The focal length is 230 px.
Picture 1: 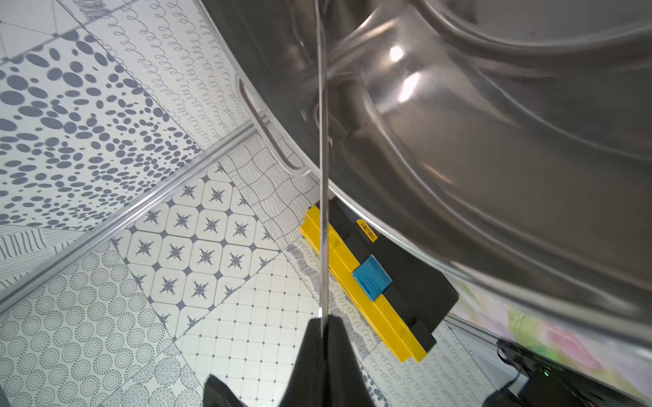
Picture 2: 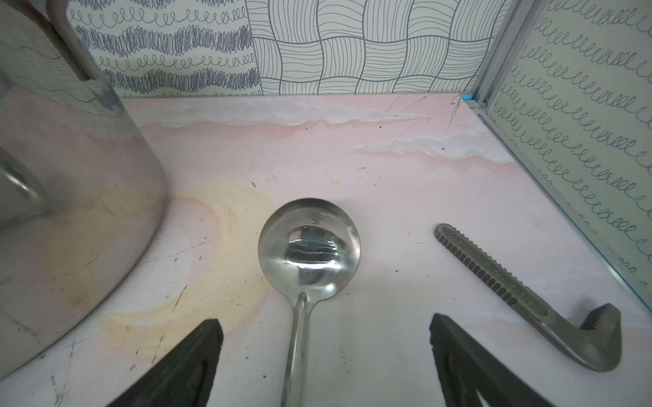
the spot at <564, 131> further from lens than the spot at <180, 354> yep
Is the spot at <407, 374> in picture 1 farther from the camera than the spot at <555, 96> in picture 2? yep
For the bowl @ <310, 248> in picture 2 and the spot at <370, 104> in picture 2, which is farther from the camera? spot at <370, 104> in picture 2
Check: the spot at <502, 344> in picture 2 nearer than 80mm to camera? nope
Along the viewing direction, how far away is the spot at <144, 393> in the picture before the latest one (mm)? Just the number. 554
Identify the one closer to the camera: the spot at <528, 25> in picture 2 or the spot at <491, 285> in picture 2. spot at <491, 285> in picture 2
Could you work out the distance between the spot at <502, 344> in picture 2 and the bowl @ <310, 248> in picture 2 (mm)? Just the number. 143
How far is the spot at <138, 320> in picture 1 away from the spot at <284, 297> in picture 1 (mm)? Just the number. 370
